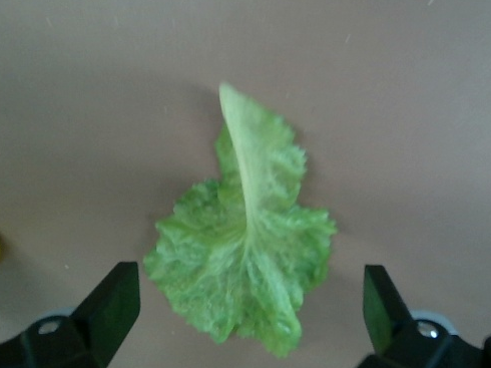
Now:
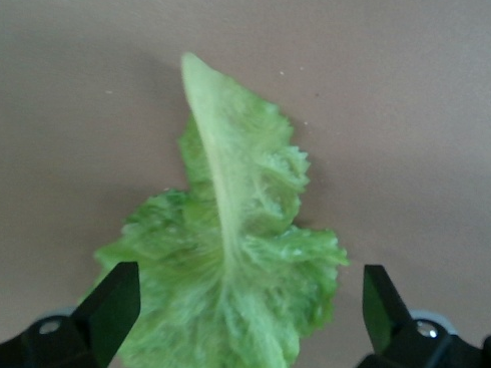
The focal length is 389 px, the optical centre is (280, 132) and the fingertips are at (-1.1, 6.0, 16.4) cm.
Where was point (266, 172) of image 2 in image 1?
[275, 164]
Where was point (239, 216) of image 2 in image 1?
[258, 195]
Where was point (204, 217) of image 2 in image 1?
[233, 196]
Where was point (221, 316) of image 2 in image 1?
[245, 269]
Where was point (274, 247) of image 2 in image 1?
[282, 218]
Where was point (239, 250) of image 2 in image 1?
[258, 220]
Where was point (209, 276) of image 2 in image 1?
[236, 239]
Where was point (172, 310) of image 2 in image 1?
[210, 262]
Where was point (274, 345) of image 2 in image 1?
[283, 292]
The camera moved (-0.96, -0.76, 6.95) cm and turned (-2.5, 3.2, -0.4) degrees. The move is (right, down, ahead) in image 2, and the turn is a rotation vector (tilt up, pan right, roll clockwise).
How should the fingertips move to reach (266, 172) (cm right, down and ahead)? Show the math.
Match in image 1: (275, 164)
Lens distortion: small
Corrected for the turn = (275, 164) rotated by (2.5, -3.2, 0.4) degrees = (253, 147)
Parallax in y = 147 - 172 = -25 px
Pixels from centre = 147 - 132 = 15 px
Depth = (focal length * move down - pixels from centre * move ahead) / parallax = (389 * (-0.76) - 15 * 6.95) / (-25) = (-295.64 - 104.25) / (-25) = -399.89 / (-25) = 16.0 cm
Right of the camera = (x - centre x) * depth / focal length = (266 - 280) * 16.0 / 389 = -0.6 cm
Down from the camera = (y - centre y) * depth / focal length = (172 - 132) * 16.0 / 389 = 1.6 cm
Offset = (right, down, depth) - fingertips = (-0.6, 1.6, 16.0) - (-1.1, 6.0, 16.4) = (0.5, -4.4, -0.4) cm
Between the fingers? no
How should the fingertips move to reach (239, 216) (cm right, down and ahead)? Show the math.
Match in image 1: (258, 195)
Lens distortion: small
Corrected for the turn = (258, 195) rotated by (2.5, -3.2, 0.4) degrees = (236, 178)
Parallax in y = 178 - 216 = -38 px
Pixels from centre = 178 - 132 = 46 px
Depth = (focal length * move down - pixels from centre * move ahead) / parallax = (389 * (-0.76) - 46 * 6.95) / (-38) = (-295.64 - 319.7) / (-38) = -615.34 / (-38) = 16.2 cm
Right of the camera = (x - centre x) * depth / focal length = (239 - 280) * 16.2 / 389 = -1.7 cm
Down from the camera = (y - centre y) * depth / focal length = (216 - 132) * 16.2 / 389 = 3.5 cm
Offset = (right, down, depth) - fingertips = (-1.7, 3.5, 16.2) - (-1.1, 6.0, 16.4) = (-0.6, -2.5, -0.2) cm
Between the fingers? no
